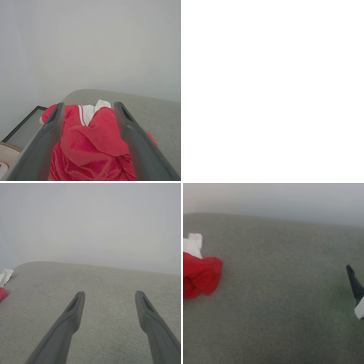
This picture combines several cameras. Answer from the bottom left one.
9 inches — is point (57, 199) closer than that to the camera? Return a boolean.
false
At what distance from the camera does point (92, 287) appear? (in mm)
approx. 332 millimetres
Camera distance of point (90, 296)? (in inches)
approx. 12.0 inches
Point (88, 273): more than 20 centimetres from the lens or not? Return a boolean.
true
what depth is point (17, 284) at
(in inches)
approx. 17.9 inches
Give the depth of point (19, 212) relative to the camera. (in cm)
approx. 65.2 centimetres
